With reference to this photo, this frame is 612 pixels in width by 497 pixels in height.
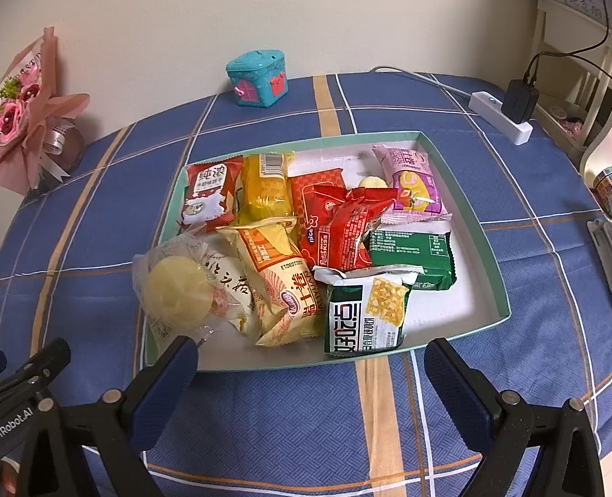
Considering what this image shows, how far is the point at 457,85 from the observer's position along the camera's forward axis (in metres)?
0.411

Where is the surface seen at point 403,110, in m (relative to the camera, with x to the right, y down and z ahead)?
(0.146, -0.209, 0.357)

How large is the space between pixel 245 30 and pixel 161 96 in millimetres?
219

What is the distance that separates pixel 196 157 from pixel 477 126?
421mm

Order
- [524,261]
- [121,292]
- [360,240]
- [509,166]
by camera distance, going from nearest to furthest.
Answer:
[360,240], [524,261], [121,292], [509,166]

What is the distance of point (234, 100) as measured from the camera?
435 millimetres

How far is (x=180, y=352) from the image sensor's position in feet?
0.282

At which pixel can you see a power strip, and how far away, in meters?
[502, 116], 0.306 meters

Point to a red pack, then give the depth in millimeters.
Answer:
[348, 230], 185 millimeters

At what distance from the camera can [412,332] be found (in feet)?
0.637

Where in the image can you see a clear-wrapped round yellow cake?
(177, 287)

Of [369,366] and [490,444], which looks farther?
[369,366]

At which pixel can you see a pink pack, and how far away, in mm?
[411, 181], 225 mm

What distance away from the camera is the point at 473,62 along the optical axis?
404mm

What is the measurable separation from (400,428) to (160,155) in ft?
1.505

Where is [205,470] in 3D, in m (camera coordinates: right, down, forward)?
(-0.079, 0.170, 0.149)

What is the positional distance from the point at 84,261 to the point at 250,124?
30.9cm

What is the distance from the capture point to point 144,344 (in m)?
0.213

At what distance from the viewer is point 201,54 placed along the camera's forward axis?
15.51 inches

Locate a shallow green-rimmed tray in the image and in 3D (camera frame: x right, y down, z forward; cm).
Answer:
(492, 266), at (15.5, 1.4, 18.9)

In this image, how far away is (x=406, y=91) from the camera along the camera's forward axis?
0.395 meters

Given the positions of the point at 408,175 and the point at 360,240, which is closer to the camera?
the point at 360,240
